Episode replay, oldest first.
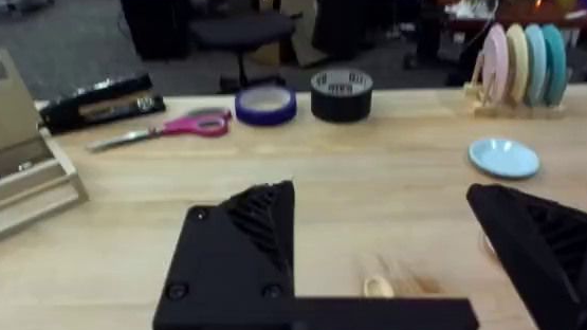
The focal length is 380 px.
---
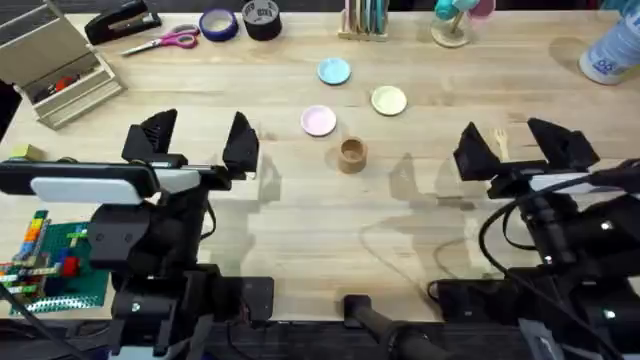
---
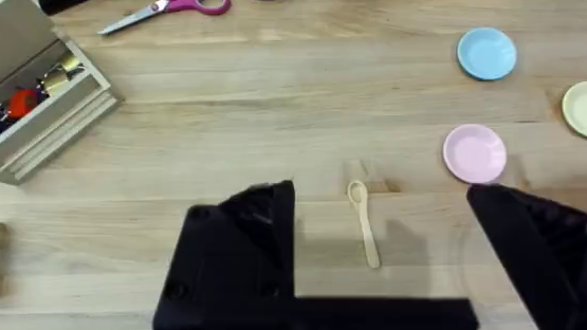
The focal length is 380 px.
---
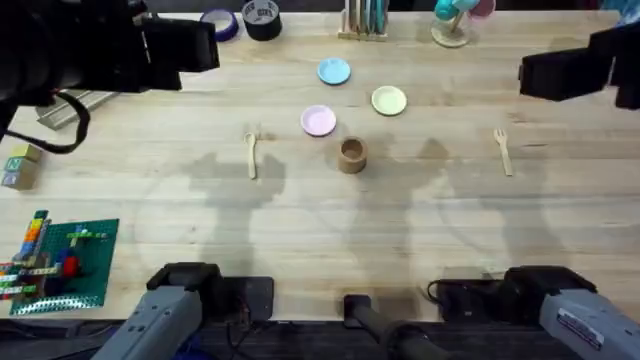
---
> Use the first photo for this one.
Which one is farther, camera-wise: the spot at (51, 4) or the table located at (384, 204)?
the spot at (51, 4)
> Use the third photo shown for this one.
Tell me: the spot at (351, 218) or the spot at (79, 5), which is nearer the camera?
the spot at (351, 218)
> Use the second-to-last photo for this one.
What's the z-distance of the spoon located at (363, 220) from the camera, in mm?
487 millimetres
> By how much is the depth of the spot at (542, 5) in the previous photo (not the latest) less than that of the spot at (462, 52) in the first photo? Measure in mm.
2036 millimetres
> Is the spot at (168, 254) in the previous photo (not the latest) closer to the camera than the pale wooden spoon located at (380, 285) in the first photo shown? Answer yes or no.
no
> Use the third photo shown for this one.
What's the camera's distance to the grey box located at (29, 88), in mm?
537 millimetres
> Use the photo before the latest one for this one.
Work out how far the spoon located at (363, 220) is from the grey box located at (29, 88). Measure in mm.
491 millimetres
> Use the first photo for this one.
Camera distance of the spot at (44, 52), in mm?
3489 millimetres
